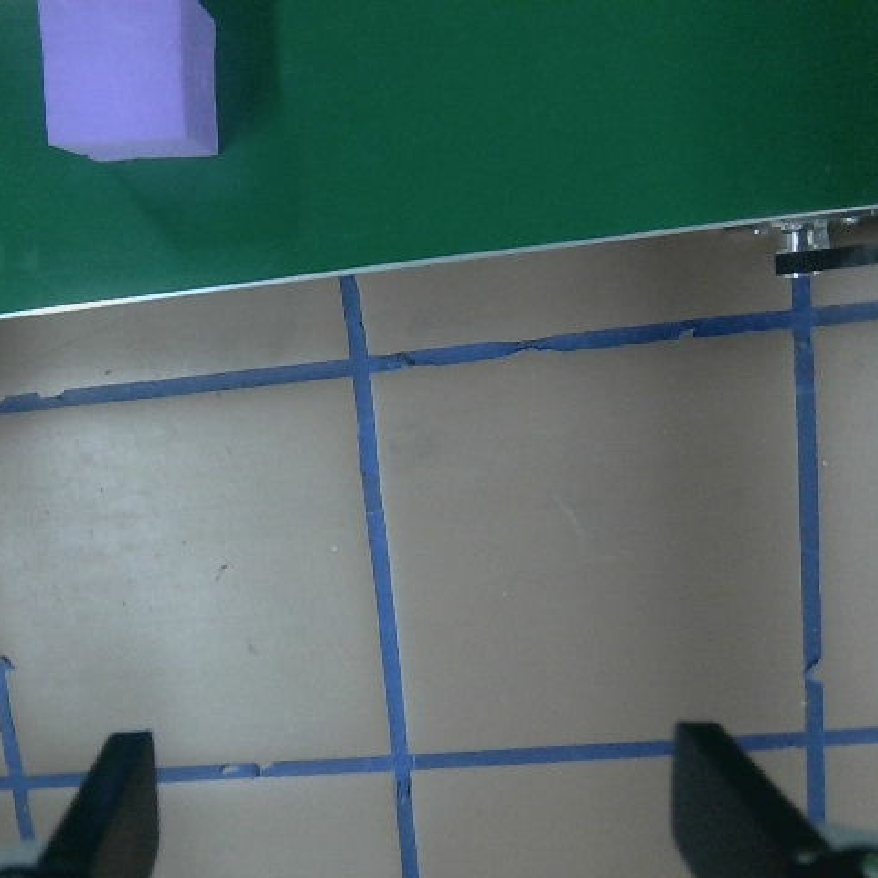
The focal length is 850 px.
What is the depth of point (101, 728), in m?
0.529
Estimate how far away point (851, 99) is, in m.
0.371
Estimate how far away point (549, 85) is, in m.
0.381
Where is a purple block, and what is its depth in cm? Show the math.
Pixel: (128, 63)
Endpoints: (44, 81), (212, 77)
Apparent size = √((212 − 44)² + (81 − 77)²) = 168 px
Actual size ≈ 7.2 cm
Distance from the camera = focal length × actual size / apparent size = 850 × 7.2 / 168 = 36.4 cm
